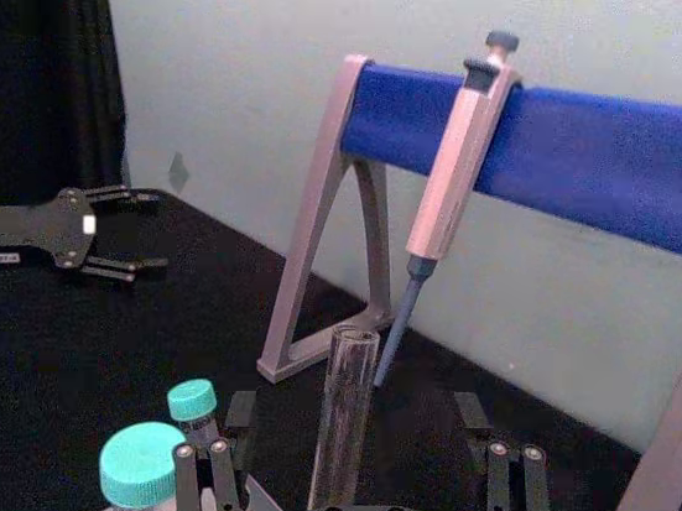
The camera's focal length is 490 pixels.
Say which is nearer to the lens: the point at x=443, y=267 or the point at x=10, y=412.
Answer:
the point at x=10, y=412
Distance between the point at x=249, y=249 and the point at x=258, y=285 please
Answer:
about 0.107 m
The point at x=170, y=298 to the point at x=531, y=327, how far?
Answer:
about 0.381 m
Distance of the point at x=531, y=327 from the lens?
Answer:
about 0.442 m
